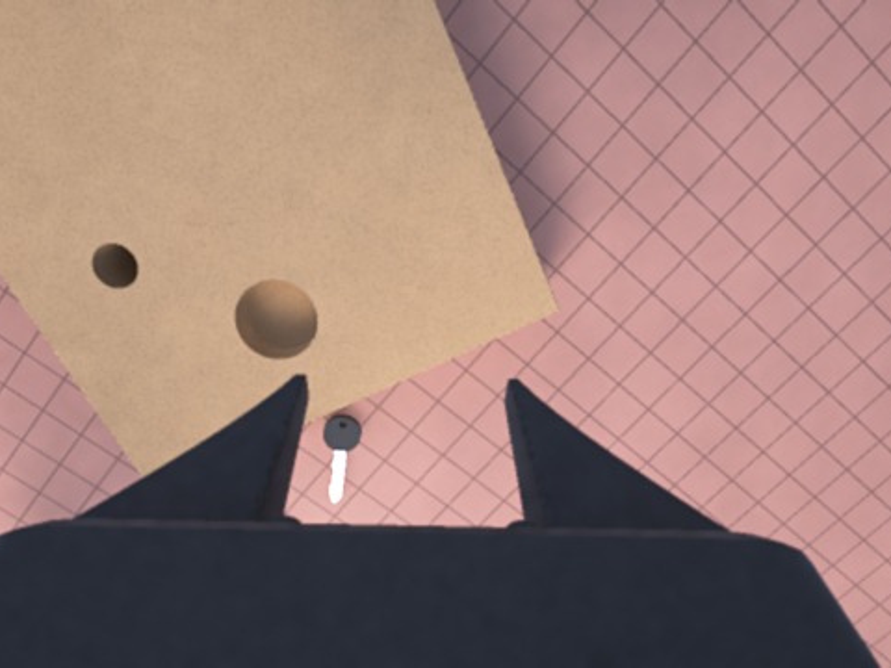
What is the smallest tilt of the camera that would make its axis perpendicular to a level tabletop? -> 16 deg
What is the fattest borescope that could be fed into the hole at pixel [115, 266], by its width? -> 2 centimetres
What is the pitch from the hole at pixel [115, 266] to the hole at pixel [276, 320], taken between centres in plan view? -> 7 centimetres
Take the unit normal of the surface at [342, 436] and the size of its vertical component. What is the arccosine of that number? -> 1 deg
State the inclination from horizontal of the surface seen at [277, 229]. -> 0 deg
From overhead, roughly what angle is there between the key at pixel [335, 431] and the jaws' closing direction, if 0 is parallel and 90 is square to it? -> 88 deg
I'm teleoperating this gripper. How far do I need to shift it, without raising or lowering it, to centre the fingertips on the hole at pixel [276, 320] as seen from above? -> 6 centimetres
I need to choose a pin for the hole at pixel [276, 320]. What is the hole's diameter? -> 4 centimetres
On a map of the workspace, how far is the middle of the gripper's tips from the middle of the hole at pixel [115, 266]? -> 12 centimetres
